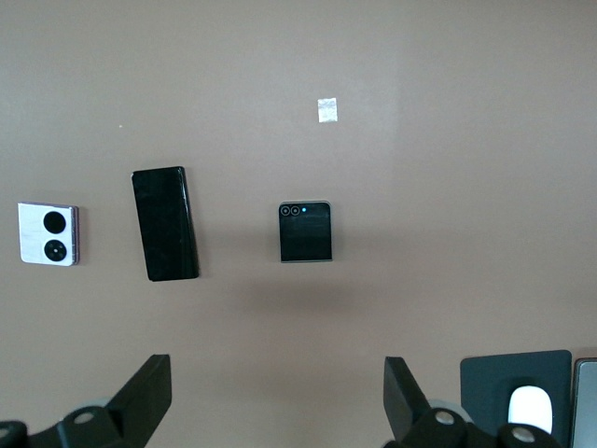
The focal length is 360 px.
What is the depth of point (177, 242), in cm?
50.5
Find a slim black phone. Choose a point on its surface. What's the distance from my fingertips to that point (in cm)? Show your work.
Where the fingertips would meet: pixel (278, 364), depth ≈ 16.4 cm
Slim black phone: pixel (160, 189), depth ≈ 49.3 cm
Forward = object depth − fingertip depth = 49.3 − 16.4 = 32.9 cm
Right of the fingertips ≈ -18.2 cm
Down from the fingertips ≈ -11.6 cm
Distance = √(forward² + right² + down²) = √(32.9² + (-18.2)² + (-11.6)²) = 39.3 cm
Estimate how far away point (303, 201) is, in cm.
49.6
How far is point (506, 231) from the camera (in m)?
0.495
